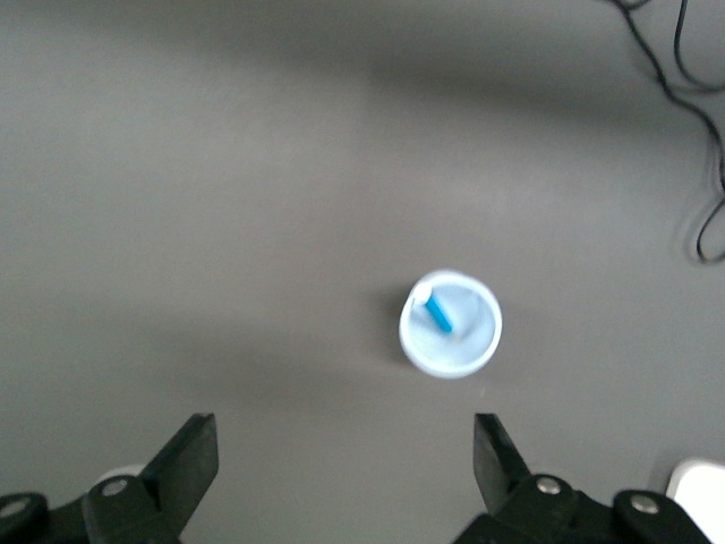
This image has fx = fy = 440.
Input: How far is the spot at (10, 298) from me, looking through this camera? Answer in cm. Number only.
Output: 53.3
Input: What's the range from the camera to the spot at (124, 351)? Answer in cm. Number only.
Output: 52.6
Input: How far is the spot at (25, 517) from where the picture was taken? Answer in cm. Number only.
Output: 9.6
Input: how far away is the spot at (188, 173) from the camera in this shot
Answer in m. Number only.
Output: 0.503
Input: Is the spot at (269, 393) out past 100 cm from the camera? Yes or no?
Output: no
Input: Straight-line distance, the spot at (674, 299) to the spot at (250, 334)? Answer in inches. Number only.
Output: 18.6
